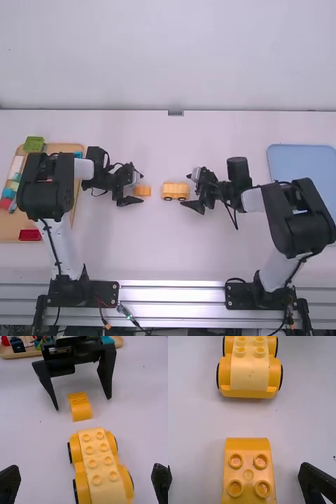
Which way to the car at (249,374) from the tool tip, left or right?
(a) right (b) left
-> (a) right
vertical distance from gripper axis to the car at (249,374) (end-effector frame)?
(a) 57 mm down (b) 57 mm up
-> (b) 57 mm up
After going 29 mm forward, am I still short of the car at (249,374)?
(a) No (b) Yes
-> (b) Yes
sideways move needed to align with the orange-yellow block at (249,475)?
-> 8 mm to the right.
